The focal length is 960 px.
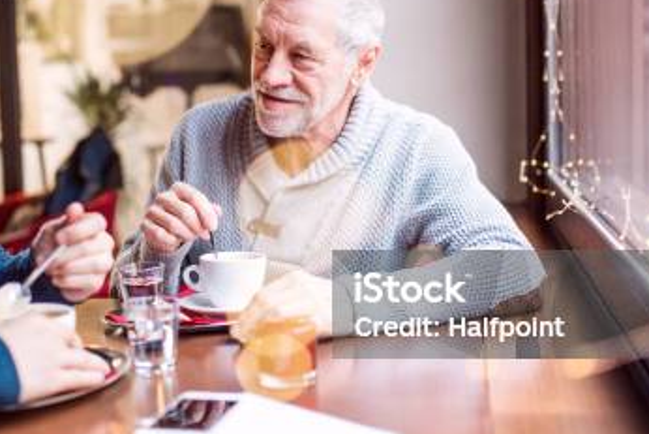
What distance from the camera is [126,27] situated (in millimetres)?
5787

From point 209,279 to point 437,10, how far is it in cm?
192

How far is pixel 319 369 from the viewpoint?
46.1 inches

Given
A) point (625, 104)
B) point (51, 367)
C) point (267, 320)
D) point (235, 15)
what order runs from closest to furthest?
point (51, 367)
point (267, 320)
point (625, 104)
point (235, 15)

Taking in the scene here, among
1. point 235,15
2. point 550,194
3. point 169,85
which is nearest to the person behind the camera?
point 550,194

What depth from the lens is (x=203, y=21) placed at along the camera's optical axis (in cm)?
536

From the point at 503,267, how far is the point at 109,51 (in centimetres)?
472

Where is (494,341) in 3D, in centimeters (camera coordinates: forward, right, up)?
(138, 23, -17)

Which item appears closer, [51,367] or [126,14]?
[51,367]

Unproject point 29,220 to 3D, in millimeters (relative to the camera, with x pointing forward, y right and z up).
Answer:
(3599, -1128, -16)

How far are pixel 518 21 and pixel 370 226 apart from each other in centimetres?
155

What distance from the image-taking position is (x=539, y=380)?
4.63 ft

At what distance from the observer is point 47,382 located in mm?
972

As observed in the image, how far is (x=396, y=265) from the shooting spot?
1.70 m

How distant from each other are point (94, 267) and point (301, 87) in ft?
2.02

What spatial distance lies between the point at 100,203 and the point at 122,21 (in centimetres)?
328

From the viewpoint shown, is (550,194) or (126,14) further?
(126,14)

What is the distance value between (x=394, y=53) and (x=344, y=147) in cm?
137

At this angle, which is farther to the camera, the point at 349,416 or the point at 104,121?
the point at 104,121

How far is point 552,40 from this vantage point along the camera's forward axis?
2.72 m

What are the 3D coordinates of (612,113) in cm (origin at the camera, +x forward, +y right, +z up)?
(232, 67, 24)

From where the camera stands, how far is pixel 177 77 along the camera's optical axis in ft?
17.8

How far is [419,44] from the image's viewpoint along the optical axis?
3.06m
